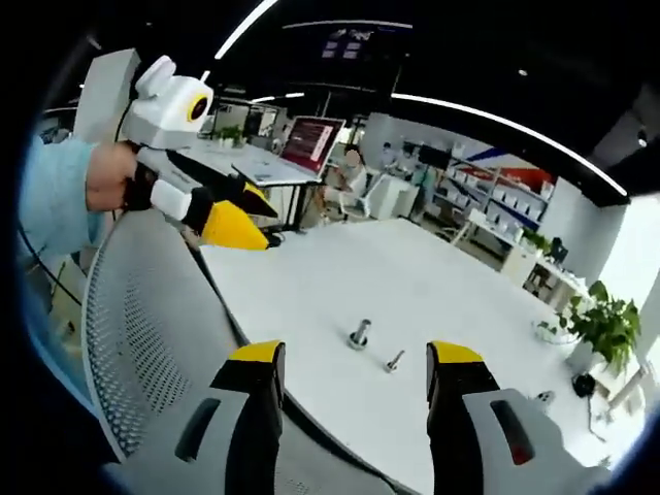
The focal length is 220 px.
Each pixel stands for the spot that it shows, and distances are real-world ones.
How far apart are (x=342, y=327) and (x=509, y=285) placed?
3.223 feet

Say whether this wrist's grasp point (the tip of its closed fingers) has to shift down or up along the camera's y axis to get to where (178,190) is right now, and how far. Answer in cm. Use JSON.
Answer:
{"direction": "up", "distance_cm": 9.6}

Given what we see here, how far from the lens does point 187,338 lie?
0.884 feet

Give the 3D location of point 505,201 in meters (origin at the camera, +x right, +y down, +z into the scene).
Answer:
(3.777, -1.084, 4.093)

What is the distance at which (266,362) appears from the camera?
0.268 feet

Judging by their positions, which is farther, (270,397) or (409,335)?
(409,335)

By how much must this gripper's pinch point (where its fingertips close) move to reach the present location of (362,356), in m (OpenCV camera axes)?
(0.018, 0.149, 0.245)

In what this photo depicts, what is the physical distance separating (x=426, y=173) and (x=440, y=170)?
1.148 feet

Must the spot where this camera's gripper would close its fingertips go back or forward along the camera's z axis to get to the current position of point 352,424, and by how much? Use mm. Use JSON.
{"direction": "forward", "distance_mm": 117}

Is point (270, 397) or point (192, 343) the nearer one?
point (270, 397)

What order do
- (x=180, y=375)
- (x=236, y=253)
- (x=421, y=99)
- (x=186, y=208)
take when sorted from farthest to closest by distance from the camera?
1. (x=421, y=99)
2. (x=236, y=253)
3. (x=180, y=375)
4. (x=186, y=208)

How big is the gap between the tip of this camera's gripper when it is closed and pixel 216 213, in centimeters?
13.6

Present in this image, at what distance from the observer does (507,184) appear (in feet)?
13.22

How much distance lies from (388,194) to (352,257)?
3311mm

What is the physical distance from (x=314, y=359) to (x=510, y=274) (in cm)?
304.1

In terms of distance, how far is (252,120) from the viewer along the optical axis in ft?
13.29

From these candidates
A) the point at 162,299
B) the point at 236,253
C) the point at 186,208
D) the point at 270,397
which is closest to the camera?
the point at 270,397

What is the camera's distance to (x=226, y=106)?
3.67 m

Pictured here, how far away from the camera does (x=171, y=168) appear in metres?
0.12

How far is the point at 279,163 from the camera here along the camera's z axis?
940 millimetres

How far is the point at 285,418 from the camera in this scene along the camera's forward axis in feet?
0.76

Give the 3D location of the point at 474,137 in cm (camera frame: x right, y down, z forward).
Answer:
(324.6, -277.7, 431.8)

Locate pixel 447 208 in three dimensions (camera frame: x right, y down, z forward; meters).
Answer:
(2.405, -0.921, 4.792)

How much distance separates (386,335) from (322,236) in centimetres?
45.6

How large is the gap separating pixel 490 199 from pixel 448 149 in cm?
171.3

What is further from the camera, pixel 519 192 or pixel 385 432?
pixel 519 192

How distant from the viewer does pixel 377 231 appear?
3.304ft
